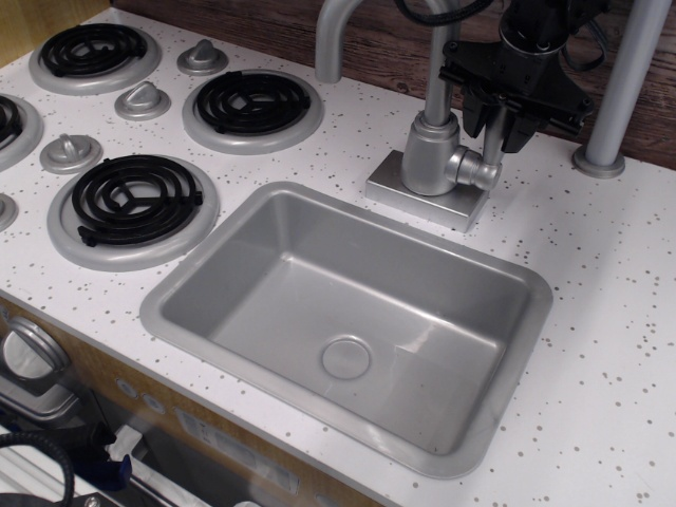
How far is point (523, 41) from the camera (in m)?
0.369
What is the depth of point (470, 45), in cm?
42.7
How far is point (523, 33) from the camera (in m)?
0.369
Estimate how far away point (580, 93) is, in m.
0.407
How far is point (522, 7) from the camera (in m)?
0.358
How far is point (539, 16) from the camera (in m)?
0.350
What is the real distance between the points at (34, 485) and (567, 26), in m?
0.344
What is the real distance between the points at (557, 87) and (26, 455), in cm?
36.1
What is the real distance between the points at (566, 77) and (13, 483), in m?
0.380
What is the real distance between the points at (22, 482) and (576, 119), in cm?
37.0
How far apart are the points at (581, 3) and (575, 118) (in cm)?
9.4
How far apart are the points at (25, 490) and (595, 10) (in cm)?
36.8
